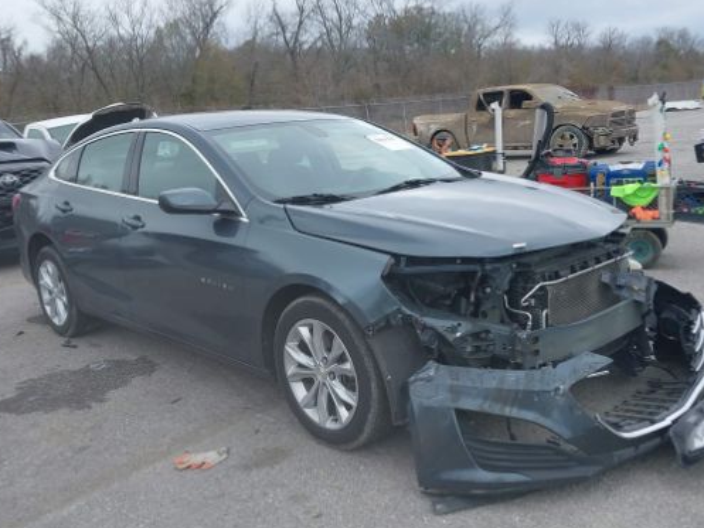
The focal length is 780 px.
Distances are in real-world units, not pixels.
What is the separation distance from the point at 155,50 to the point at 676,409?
51.3m

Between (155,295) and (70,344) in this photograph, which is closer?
(155,295)

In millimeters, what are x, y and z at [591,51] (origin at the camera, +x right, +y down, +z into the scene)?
(23618, -20975, 76956)

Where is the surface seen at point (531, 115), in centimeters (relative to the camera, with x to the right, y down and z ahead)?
(424, -350, 1839)

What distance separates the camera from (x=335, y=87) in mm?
53852

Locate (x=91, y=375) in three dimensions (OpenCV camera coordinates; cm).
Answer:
(-178, 76, 534)

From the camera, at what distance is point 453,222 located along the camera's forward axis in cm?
376

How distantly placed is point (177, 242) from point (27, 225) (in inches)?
90.8

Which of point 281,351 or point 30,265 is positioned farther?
point 30,265

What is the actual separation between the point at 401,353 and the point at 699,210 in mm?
4717

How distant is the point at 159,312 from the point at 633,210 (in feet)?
15.0

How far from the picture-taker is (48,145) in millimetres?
10296

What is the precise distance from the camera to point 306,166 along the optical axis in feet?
15.2

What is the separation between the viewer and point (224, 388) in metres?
4.92

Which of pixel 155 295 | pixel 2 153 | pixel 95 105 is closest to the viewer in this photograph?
pixel 155 295

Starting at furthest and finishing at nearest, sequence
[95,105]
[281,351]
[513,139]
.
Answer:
1. [95,105]
2. [513,139]
3. [281,351]

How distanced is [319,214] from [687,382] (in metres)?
2.00

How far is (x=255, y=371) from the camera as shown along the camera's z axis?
14.2 feet

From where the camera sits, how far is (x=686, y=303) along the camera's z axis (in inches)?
171

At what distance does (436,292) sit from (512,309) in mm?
352

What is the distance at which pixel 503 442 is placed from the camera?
134 inches

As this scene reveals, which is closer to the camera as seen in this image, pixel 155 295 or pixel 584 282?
pixel 584 282

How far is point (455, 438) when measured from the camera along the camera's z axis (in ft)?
10.8
